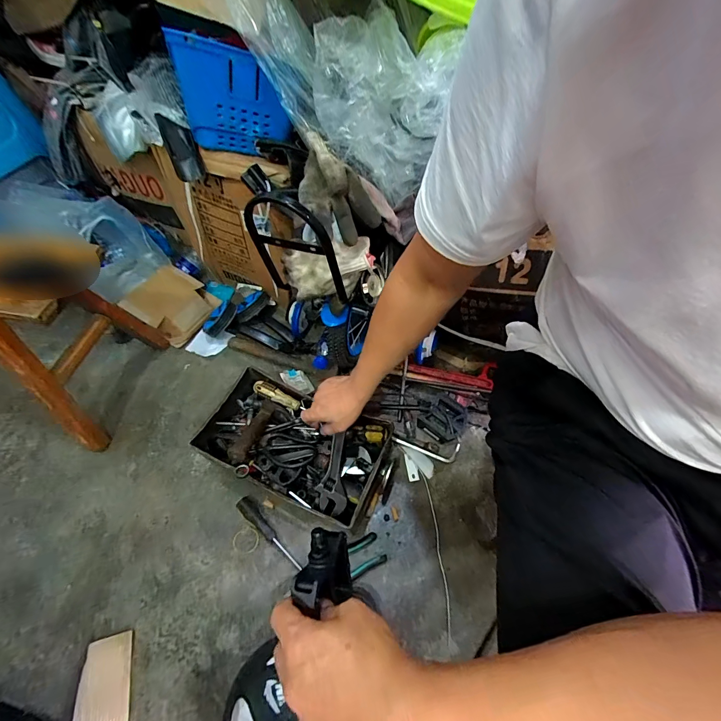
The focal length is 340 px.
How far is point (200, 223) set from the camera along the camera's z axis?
0.829 metres

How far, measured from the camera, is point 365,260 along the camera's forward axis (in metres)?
0.554

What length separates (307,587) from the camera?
0.308 m

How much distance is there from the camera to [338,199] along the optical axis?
0.549 metres

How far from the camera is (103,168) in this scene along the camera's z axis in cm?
92.5

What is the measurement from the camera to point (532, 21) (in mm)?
150

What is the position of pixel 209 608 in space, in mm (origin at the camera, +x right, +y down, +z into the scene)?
(-272, 446, 619)

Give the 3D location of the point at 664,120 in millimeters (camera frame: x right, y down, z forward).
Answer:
(123, -97, 139)

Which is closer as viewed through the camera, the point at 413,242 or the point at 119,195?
the point at 413,242

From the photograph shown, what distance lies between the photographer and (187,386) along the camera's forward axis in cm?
86.5

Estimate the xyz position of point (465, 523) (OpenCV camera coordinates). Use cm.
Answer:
(20.8, 32.3, 68.4)

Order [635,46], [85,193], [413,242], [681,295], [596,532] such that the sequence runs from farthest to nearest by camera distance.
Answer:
1. [85,193]
2. [413,242]
3. [596,532]
4. [681,295]
5. [635,46]

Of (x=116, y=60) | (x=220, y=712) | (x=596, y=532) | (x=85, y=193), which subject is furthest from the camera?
(x=85, y=193)

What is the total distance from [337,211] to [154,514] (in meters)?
0.687

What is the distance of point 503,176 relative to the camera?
0.188 metres

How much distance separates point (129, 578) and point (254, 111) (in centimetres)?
90.1

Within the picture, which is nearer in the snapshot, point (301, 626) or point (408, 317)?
point (301, 626)

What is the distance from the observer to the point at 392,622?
59.6 centimetres

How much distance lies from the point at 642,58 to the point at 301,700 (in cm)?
40.2

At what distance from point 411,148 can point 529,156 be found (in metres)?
0.485

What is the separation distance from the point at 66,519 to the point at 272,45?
95.2cm

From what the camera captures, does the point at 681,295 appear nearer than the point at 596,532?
Yes

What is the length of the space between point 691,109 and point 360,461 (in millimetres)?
669
